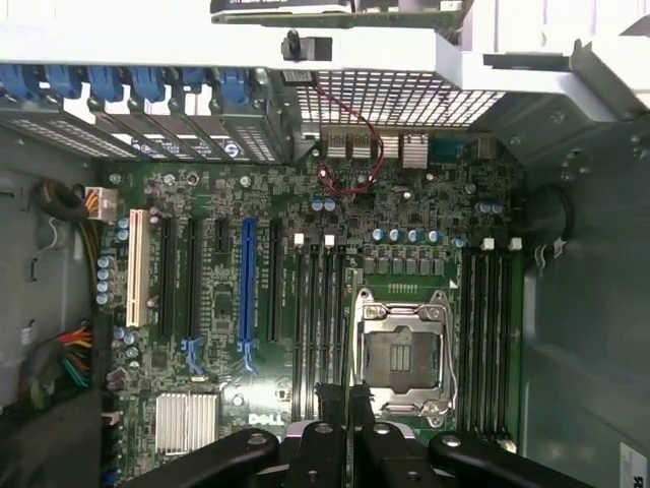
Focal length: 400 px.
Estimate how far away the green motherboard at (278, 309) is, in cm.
30.2
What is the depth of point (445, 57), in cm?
15.8
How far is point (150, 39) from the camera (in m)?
0.154
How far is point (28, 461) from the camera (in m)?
0.214
